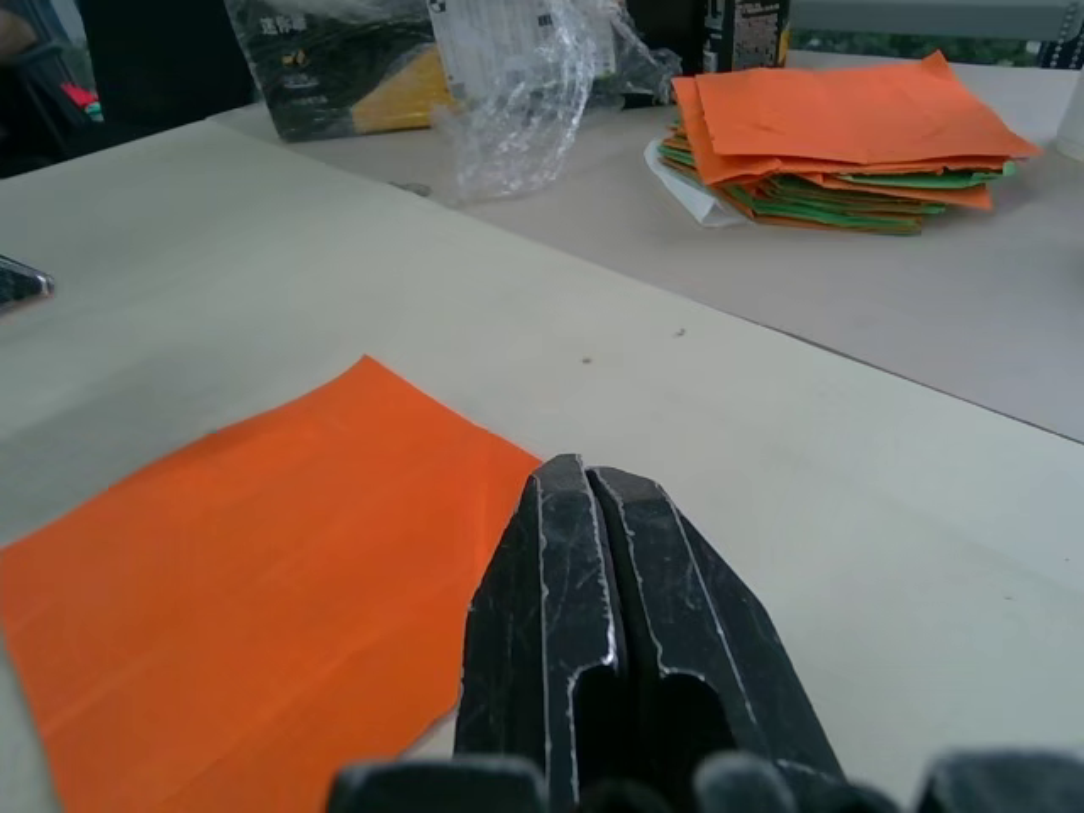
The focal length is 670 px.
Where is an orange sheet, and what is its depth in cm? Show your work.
Position in the image: (901, 110)
Edges: (706, 117), (982, 104)
Size in the image = √((982 - 706)² + (117 - 104)²) = 276 px
Actual size ≈ 15.0 cm
Depth = focal length · actual size / size in the image = 670 · 15.0 / 276 = 36.4 cm
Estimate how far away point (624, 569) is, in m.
0.068
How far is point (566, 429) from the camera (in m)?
0.236
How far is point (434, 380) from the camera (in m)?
0.267
